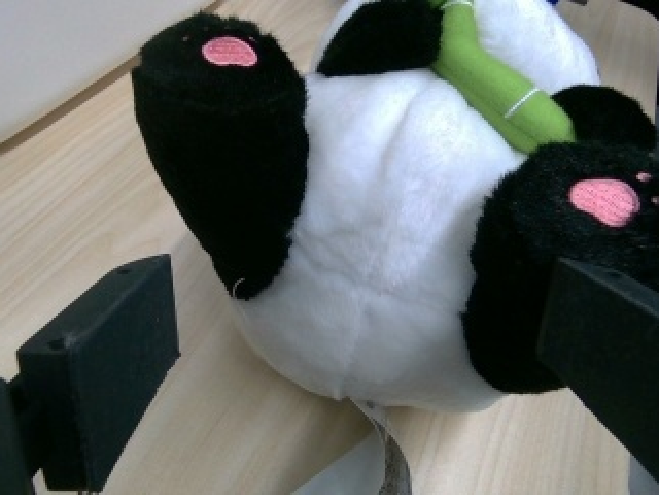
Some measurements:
- sensor-to-spot at [194, 413] distance: 17.6 centimetres
- more distant of the spot at [279, 473] / the spot at [264, 56]: The spot at [279, 473]
- camera depth of the spot at [241, 427]: 17.6 centimetres
